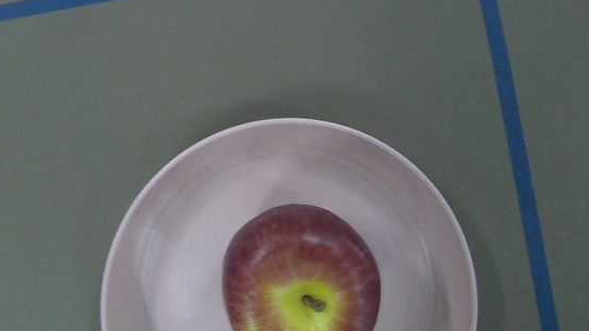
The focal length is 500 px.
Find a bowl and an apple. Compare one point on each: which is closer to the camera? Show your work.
Bowl: at (166, 329), depth ≈ 28.8 cm
Apple: at (300, 271), depth ≈ 21.9 cm
Comparison: 21.9 < 28.8
Closer to the camera: apple
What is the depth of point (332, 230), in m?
0.226
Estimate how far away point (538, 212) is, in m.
0.291
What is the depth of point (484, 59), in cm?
29.4
